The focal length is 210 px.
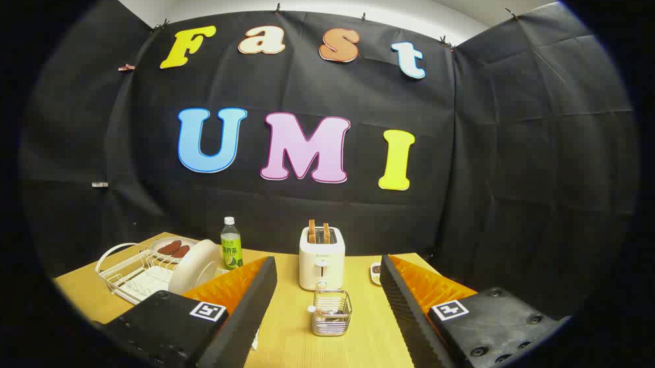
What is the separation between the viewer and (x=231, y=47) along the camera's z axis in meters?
0.748

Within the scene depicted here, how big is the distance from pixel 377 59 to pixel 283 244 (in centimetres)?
110.3

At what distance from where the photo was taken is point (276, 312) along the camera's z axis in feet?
1.401

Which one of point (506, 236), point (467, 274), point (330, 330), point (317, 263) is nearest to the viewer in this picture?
point (330, 330)

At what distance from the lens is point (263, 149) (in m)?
0.817

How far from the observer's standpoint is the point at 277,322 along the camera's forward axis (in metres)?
0.387

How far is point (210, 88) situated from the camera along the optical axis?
2.475 ft

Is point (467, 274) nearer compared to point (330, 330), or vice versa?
point (330, 330)

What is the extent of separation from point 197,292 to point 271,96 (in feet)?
2.906

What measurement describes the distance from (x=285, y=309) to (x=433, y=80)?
1322 mm

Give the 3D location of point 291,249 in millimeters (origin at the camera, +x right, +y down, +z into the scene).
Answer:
(-154, 323, 868)

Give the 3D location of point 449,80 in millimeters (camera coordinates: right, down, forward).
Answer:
(705, -674, 956)

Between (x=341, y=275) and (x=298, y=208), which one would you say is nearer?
(x=341, y=275)

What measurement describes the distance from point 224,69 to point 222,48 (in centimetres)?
16.1

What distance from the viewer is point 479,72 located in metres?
0.784

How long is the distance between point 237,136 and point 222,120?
4.36 inches

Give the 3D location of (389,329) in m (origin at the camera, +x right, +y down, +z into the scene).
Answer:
(0.136, 0.382, 0.360)

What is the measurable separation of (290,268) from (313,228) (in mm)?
230

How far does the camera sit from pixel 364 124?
888mm

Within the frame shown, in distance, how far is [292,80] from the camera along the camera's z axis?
2.689 ft

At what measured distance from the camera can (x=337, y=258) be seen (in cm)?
51.7

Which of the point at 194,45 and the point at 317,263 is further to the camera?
the point at 194,45

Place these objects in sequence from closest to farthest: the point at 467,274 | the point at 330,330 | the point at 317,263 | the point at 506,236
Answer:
1. the point at 330,330
2. the point at 317,263
3. the point at 506,236
4. the point at 467,274
